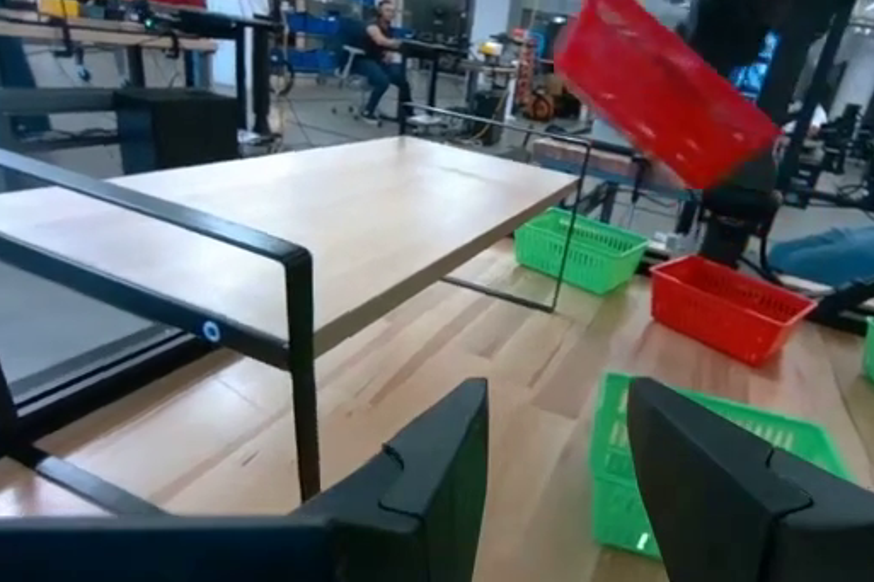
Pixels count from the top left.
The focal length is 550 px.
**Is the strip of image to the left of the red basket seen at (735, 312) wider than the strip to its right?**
yes

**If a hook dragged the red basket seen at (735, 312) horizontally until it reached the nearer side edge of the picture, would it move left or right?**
right

